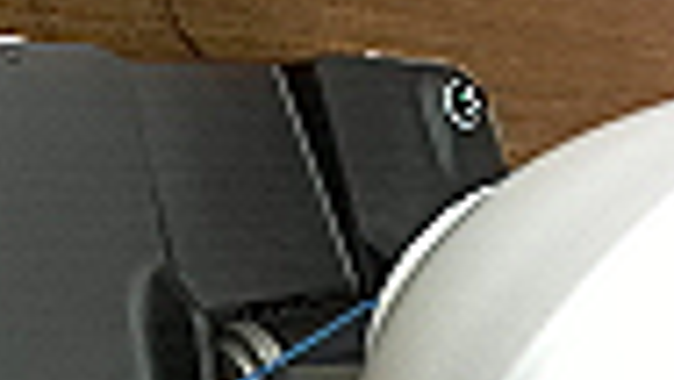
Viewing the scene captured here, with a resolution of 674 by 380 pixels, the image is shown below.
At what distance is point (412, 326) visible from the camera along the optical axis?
0.440 ft

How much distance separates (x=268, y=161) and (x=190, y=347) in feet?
0.736

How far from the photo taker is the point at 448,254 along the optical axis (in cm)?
14.2

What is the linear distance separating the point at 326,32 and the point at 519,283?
0.668m

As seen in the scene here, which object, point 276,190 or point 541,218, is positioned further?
point 276,190

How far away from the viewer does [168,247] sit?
1.651 ft

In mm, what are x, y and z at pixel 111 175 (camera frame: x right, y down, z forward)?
(-172, -11, 480)

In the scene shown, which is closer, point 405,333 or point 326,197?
point 405,333

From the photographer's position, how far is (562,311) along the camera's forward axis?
108mm

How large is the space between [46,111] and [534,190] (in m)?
0.426

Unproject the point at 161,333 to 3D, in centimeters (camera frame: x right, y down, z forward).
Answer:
(-12.6, 10.3, 45.0)

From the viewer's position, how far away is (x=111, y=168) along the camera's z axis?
0.483 m

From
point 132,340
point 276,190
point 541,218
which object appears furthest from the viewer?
point 276,190

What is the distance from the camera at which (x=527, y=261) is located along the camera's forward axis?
0.121 meters

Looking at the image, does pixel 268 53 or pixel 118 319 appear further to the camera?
pixel 268 53

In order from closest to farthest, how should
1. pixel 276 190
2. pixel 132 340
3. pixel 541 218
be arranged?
pixel 541 218
pixel 132 340
pixel 276 190

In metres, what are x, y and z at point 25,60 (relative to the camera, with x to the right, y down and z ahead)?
(-0.237, -0.099, 0.474)

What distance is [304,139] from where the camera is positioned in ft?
2.132

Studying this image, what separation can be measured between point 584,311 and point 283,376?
320 millimetres

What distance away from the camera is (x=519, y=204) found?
13.7 centimetres

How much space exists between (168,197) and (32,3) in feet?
0.787

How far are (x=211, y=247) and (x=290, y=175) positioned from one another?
121 mm

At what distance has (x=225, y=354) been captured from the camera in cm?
42.5
